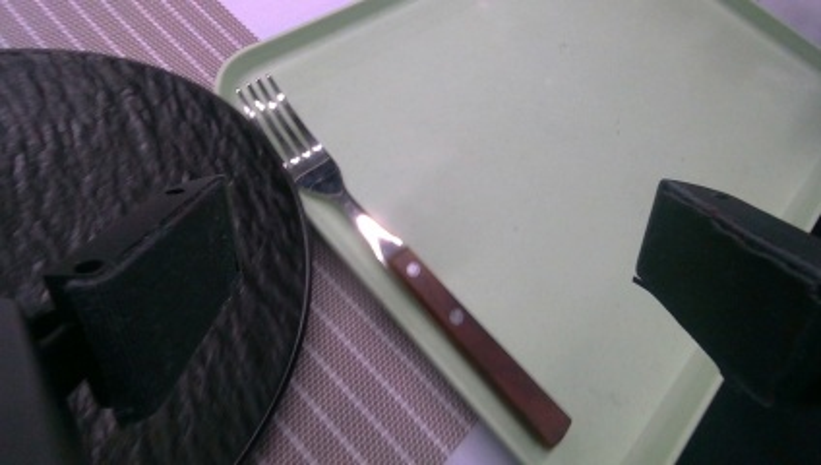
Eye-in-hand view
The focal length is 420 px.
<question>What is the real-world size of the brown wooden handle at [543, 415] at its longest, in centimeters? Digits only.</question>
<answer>9.8</answer>
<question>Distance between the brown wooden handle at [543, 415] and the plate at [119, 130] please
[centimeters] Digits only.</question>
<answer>21.3</answer>
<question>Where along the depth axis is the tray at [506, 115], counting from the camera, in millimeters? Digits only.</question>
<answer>239</answer>
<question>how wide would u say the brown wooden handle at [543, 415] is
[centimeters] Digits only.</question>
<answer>1.3</answer>
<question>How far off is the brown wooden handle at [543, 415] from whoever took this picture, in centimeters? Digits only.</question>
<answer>16.4</answer>
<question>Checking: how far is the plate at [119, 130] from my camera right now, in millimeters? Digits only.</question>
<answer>181</answer>
